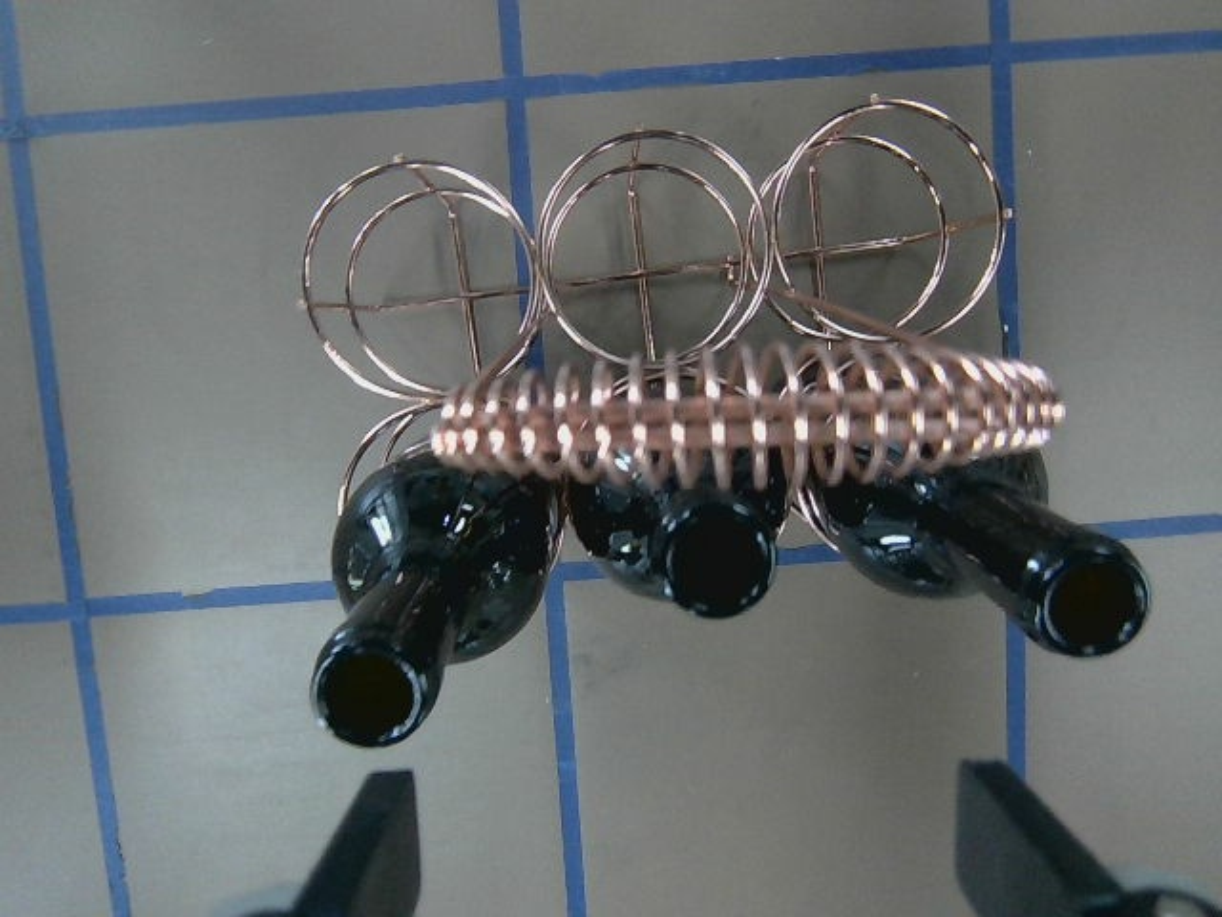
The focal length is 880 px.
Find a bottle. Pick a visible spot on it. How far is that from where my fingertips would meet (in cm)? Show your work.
Where the fingertips would meet: pixel (682, 784), depth: about 16.0 cm
Bottle: pixel (443, 553), depth: about 24.6 cm
Forward = object depth - fingertip depth = 24.6 - 16.0 = 8.6 cm
Right of the fingertips: about -6.0 cm
Down from the fingertips: about -3.2 cm
Distance = sqrt(forward^2 + right^2 + down^2) = sqrt(8.6^2 + (-6.0)^2 + (-3.2)^2) = 11.0 cm
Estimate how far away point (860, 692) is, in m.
0.461
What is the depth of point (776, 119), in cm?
42.7
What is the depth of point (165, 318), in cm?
43.4
